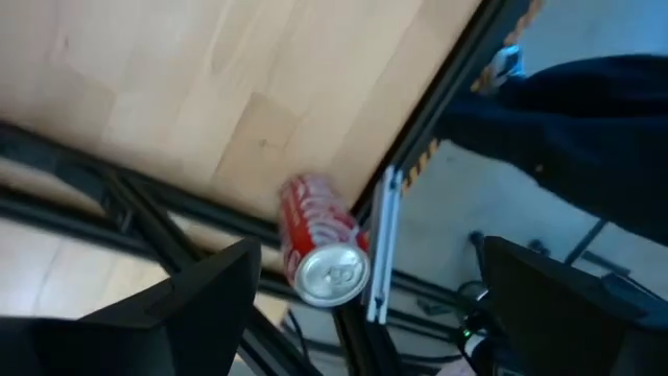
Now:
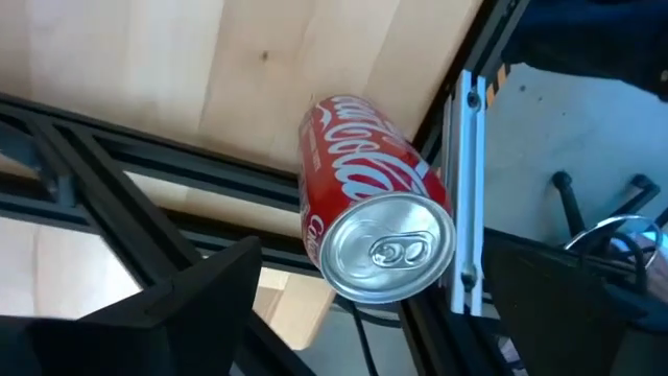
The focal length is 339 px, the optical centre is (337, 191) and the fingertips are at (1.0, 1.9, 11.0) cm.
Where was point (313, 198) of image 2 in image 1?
[294, 242]
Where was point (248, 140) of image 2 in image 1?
[242, 196]
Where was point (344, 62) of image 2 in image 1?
[314, 153]
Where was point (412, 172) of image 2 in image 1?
[350, 232]
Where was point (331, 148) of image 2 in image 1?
[305, 213]
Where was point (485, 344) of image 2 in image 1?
[384, 339]
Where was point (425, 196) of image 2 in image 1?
[355, 246]
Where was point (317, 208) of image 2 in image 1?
[297, 248]
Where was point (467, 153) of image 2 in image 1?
[386, 221]
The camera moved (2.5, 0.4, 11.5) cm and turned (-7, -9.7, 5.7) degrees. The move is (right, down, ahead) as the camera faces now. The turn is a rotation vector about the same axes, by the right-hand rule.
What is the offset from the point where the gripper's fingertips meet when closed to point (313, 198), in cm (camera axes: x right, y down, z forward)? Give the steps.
Same point in image 1: (294, 242)
Lens distortion: small
Corrected for the turn = (294, 242) rotated by (7, 9.7, -5.7) degrees = (355, 201)
Shift in x = 355 - 313 = 42 px
Pixels from centre = 355 - 337 = 18 px
Depth = (focal length * move right - pixels from centre * move ahead) / shift = (339 * 2.5 - 18 * 11.5) / 42 = (847.5 - 207) / 42 = 640.5 / 42 = 15.2 cm
Right of the camera = (x - centre x) * depth / focal length = (313 - 337) * 15.2 / 339 = -1.1 cm
Down from the camera = (y - centre y) * depth / focal length = (198 - 191) * 15.2 / 339 = 0.3 cm
From the fingertips = (right, down, depth) - fingertips = (-1.1, 0.3, 15.2) - (1.0, 1.9, 11.0) = (-2.1, -1.6, 4.2) cm
Between the fingers? no
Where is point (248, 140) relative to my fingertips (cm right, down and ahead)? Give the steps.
Same point in image 1: (242, 196)
Lens distortion: small
Corrected for the turn = (242, 196) rotated by (7, 9.7, -5.7) degrees = (300, 161)
Shift in x = 300 - 248 = 52 px
Pixels from centre = 300 - 337 = -37 px
Depth = (focal length * move right - pixels from centre * move ahead) / shift = (339 * 2.5 - (-37) * 11.5) / 52 = (847.5 - (-425.5)) / 52 = 1273 / 52 = 24.5 cm
Right of the camera = (x - centre x) * depth / focal length = (248 - 337) * 24.5 / 339 = -6.4 cm
Down from the camera = (y - centre y) * depth / focal length = (140 - 191) * 24.5 / 339 = -3.7 cm
From the fingertips = (right, down, depth) - fingertips = (-6.4, -3.7, 24.5) - (1.0, 1.9, 11.0) = (-7.4, -5.6, 13.5) cm
Between the fingers? no
